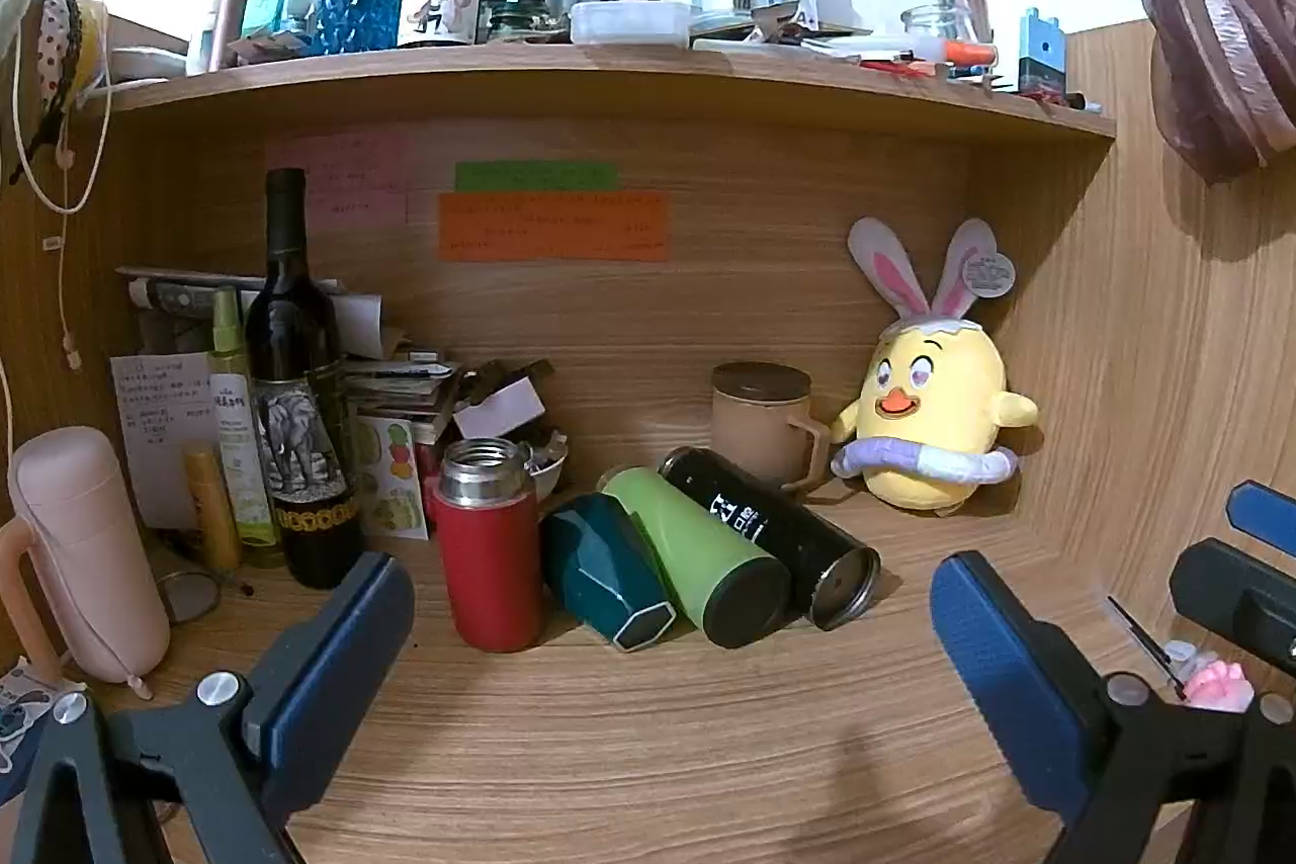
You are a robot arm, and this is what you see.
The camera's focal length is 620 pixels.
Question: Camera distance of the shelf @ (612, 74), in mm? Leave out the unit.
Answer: 326

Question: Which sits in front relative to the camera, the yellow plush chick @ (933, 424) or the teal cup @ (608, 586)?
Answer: teal cup

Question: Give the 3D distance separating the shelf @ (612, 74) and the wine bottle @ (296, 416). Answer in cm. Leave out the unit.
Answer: 29

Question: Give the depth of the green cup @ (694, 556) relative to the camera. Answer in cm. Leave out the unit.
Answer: 38

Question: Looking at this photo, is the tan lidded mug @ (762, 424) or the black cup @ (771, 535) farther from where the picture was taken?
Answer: tan lidded mug

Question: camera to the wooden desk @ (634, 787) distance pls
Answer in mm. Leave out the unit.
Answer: 262

